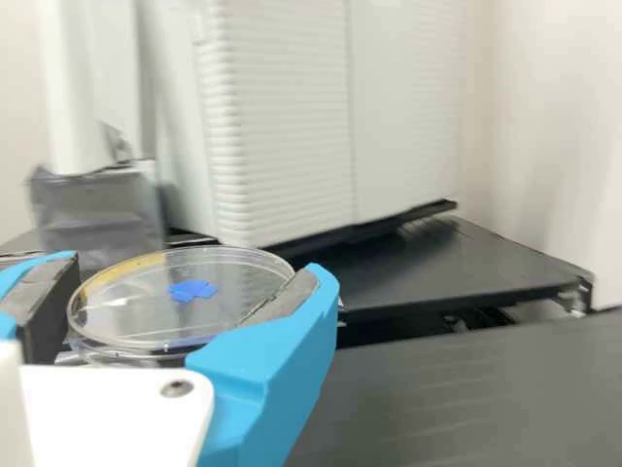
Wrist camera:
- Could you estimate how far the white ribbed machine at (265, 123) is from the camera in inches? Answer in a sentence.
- The white ribbed machine at (265, 123) sits 13.3 inches from the camera.
